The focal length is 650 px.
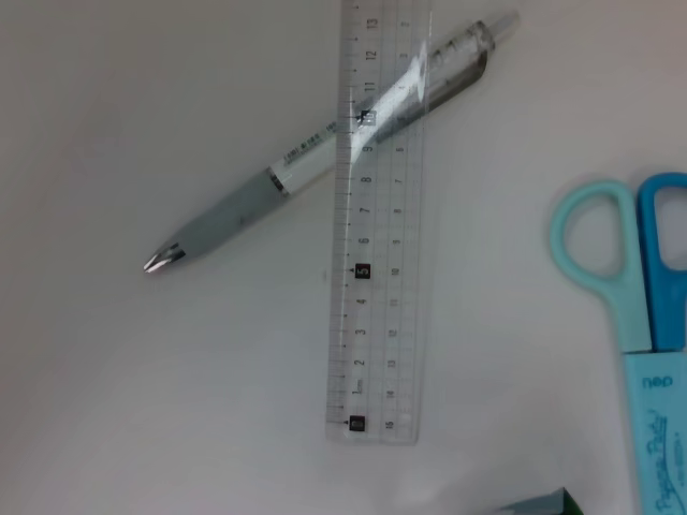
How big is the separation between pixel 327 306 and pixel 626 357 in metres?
0.095

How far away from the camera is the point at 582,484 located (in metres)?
0.202

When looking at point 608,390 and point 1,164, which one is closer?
point 608,390

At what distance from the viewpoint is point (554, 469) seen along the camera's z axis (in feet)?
0.668

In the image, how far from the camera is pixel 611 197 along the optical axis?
8.27 inches

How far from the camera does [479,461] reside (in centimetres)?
20.7

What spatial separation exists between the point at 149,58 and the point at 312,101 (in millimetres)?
63

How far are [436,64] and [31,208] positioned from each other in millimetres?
152

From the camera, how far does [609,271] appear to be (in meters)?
0.208

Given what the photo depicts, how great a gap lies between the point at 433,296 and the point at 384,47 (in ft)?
0.283

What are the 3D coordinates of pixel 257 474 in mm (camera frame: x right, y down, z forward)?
(-31, 71, 216)

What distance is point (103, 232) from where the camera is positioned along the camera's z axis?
9.14 inches

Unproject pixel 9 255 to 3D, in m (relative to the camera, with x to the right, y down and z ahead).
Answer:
(-0.123, -0.001, 0.236)

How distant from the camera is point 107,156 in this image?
23.5 centimetres

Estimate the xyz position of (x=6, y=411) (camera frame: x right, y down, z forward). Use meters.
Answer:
(-0.121, 0.054, 0.230)

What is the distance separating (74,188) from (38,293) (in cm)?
4.0

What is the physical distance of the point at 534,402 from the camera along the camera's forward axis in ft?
0.677

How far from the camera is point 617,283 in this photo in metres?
0.204

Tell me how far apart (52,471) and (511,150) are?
19.0 cm
